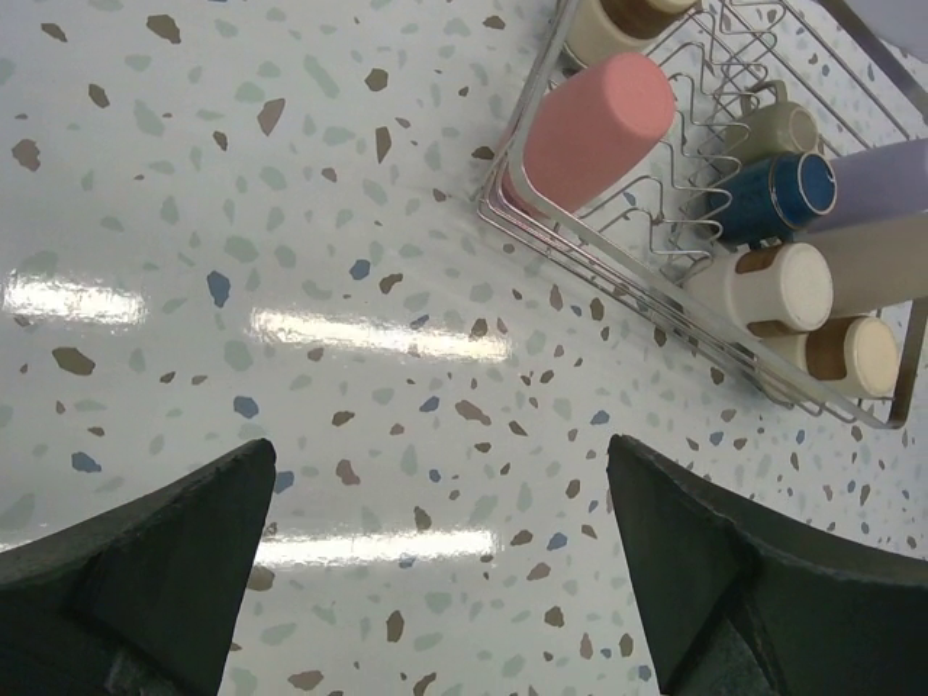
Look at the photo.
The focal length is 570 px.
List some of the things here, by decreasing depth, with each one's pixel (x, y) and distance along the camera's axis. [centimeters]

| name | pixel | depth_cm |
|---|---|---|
| metal wire dish rack | [635, 244] | 48.7 |
| purple cup | [891, 181] | 47.5 |
| beige cup | [785, 125] | 45.9 |
| beige cup | [875, 264] | 44.3 |
| beige cup | [857, 357] | 43.0 |
| blue mug | [777, 196] | 42.9 |
| pink cup | [592, 129] | 32.3 |

